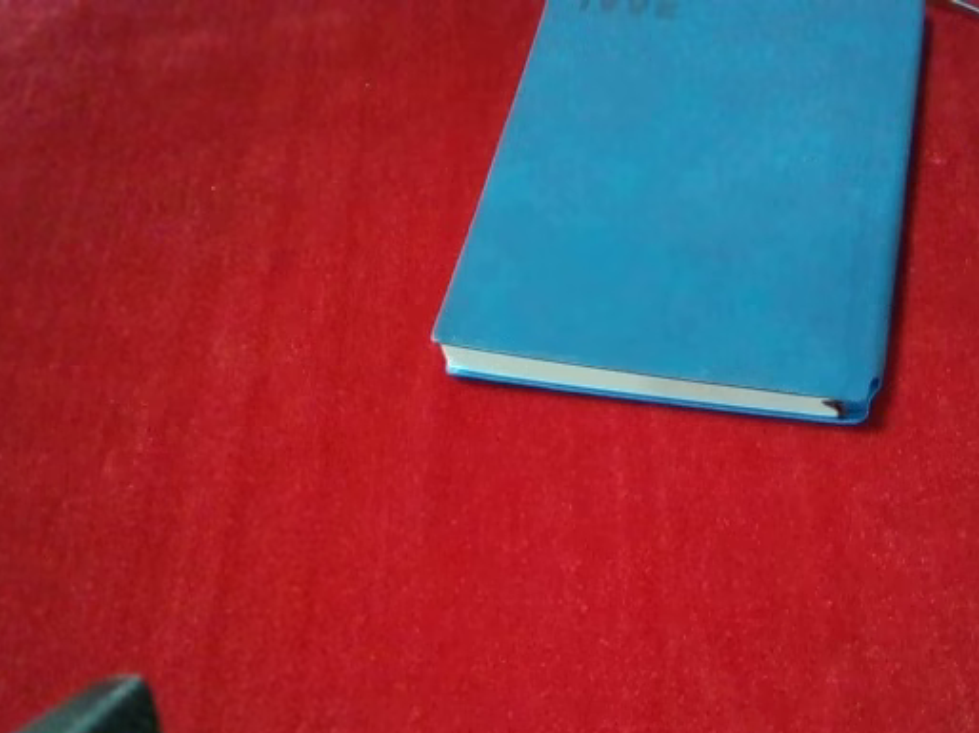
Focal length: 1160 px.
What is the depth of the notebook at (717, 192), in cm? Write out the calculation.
Real span ~ 15.4 cm
Opposite edges: (493, 166), (901, 215)
Span in the image = sqrt((901 - 493)**2 + (215 - 166)**2) = 411 px
Distance = focal length * real span / span in the image = 1160 * 15.4 / 411 = 43.5 cm
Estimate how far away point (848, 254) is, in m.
0.414
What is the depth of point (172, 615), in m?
0.385
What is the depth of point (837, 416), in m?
0.392
